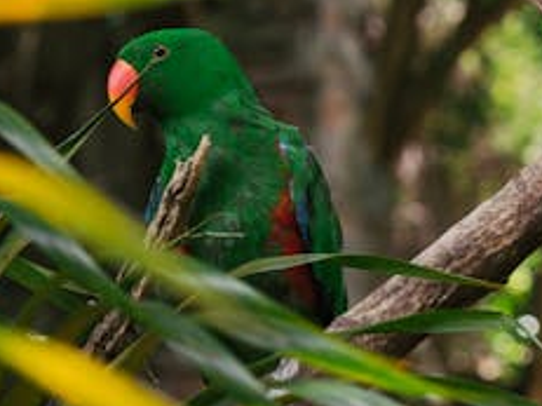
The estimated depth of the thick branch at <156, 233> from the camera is 177 centimeters.
